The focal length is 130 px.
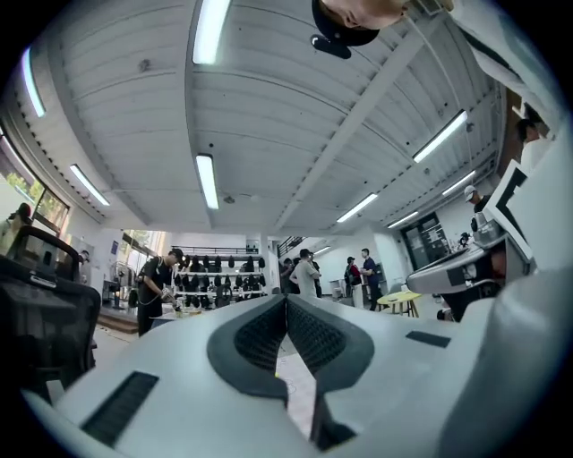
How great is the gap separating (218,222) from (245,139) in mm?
2580

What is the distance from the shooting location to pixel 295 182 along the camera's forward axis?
2544 mm

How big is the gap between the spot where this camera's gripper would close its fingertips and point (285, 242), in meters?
5.457

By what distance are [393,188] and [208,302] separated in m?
5.055

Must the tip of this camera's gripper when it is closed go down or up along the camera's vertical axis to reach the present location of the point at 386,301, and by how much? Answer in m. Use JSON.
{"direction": "down", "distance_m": 0.766}

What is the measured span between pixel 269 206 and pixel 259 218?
2.143 ft

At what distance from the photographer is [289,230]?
4.311 meters

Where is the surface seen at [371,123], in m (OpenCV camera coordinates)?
(1.226, -1.507, 1.448)

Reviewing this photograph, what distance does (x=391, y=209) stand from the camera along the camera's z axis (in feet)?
12.807

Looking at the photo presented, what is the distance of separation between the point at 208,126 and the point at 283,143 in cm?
103.0

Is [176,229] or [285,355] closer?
[285,355]

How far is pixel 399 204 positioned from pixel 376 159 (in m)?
2.628

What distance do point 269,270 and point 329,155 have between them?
2.875m

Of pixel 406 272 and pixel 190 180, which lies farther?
pixel 406 272

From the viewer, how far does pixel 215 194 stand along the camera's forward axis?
6.624 feet

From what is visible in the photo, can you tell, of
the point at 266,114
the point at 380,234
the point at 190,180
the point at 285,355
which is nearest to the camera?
the point at 266,114

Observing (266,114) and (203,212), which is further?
(203,212)

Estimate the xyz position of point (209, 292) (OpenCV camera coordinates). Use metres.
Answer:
(-1.597, 1.341, 2.525)

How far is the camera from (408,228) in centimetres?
411.8

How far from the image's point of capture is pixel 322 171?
2.047 m

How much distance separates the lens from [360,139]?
5.550 ft

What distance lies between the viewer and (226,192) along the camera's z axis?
254.2 centimetres

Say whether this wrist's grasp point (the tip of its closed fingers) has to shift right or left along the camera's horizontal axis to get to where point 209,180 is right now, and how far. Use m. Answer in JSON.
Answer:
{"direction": "left", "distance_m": 1.073}

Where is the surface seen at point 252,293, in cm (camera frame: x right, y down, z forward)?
(-70.2, 141.8, 276.4)

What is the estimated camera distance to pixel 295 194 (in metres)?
2.868

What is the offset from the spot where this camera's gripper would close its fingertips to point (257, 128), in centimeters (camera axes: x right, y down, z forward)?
(-36.0, -134.7, 137.2)

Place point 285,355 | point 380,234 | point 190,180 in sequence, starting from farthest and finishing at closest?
point 380,234
point 190,180
point 285,355
